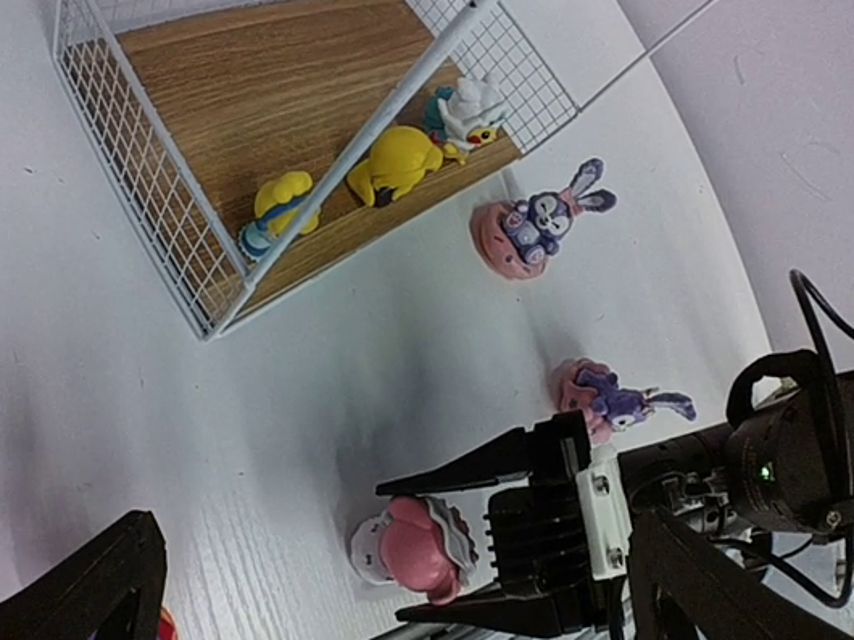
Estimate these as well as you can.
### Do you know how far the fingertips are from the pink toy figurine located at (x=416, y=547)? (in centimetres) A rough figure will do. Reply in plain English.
Straight-line range from the fingertips to the pink toy figurine located at (x=416, y=547): 16 centimetres.

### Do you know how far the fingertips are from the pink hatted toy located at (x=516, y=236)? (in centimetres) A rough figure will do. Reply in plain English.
Straight-line range from the fingertips to the pink hatted toy located at (x=516, y=236): 31 centimetres.

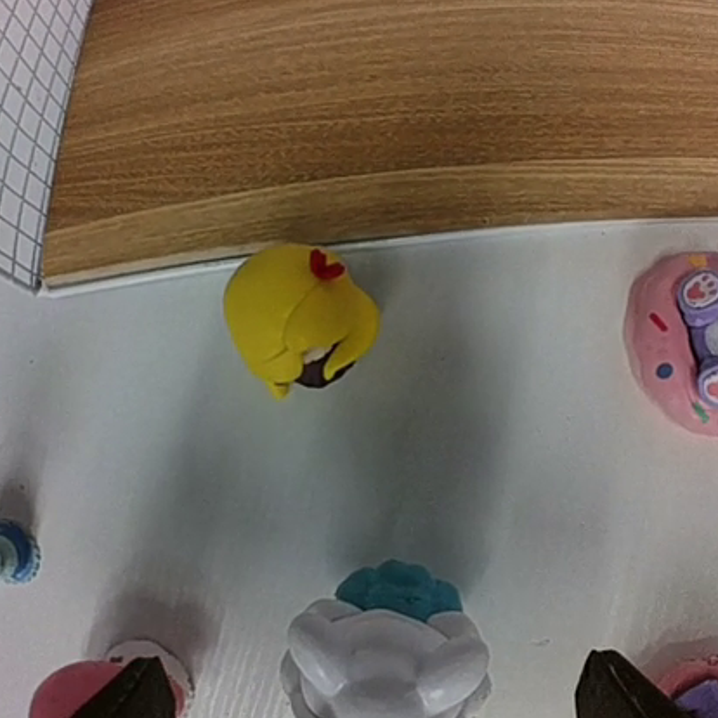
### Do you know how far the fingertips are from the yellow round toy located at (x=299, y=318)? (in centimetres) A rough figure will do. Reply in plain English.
Straight-line range from the fingertips to the yellow round toy located at (x=299, y=318): 8 centimetres.

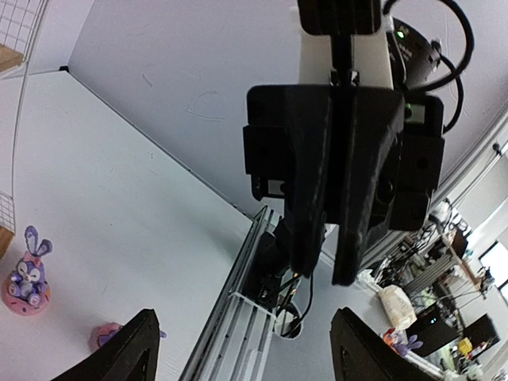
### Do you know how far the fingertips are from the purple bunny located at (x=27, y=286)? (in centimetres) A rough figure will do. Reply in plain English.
Straight-line range from the fingertips to the purple bunny located at (x=27, y=286): 29 centimetres.

